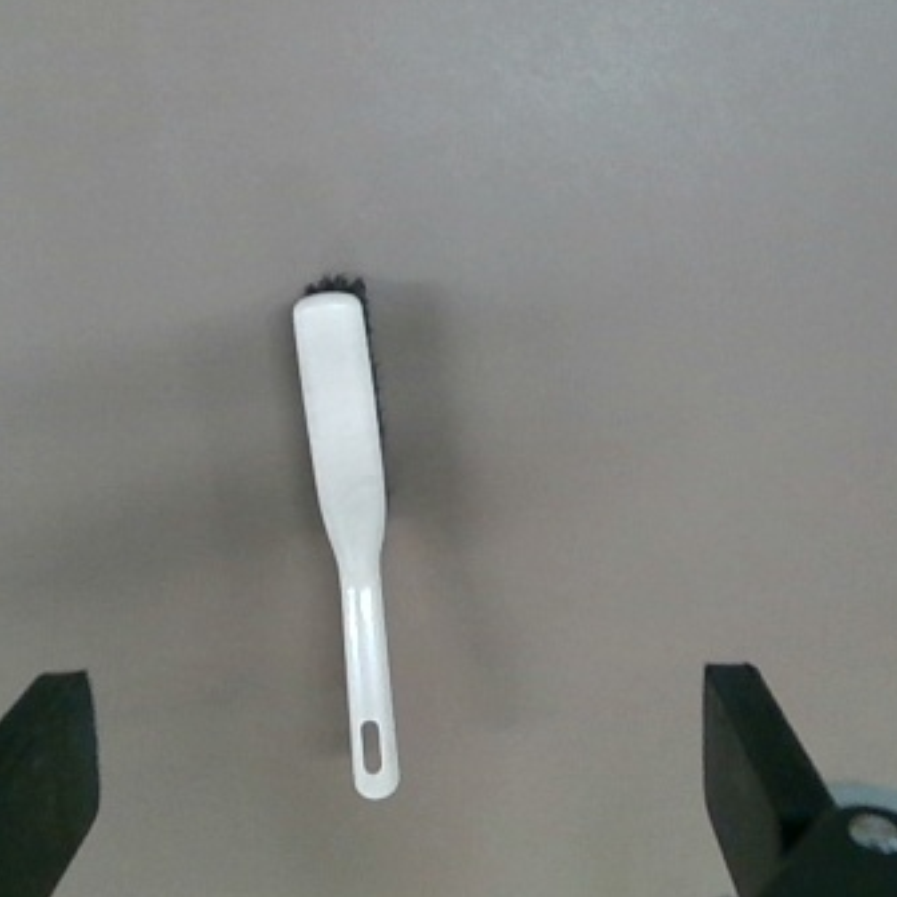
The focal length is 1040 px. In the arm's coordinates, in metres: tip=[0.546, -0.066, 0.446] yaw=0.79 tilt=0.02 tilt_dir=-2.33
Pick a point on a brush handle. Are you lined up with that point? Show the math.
Brush handle: pixel (364, 596)
Going straight down, the gripper lands at: (459, 321)
Error right in the picture ≈ -0.054 m
Error up in the picture ≈ -0.148 m
Picture right, in the arm's axes = (cos(yaw), sin(yaw)) = (cos(0.79), sin(0.79)) = (0.704, 0.710)
Picture up, in the arm's axes = (-sin(yaw), cos(yaw)) = (-0.710, 0.704)
Move = error right × picture right + error up × picture up = -0.054 × (0.704, 0.710) + (-0.148) × (-0.710, 0.704) = (0.067, -0.143) m
Goal = tip + move = (0.546, -0.066) + (0.067, -0.143) = (0.613, -0.209) m
Length of the move = √(0.067² + (-0.143)²) = 0.158 m
Lined up (within 0.02 m)? 0.158 ≥ 0.02, so no
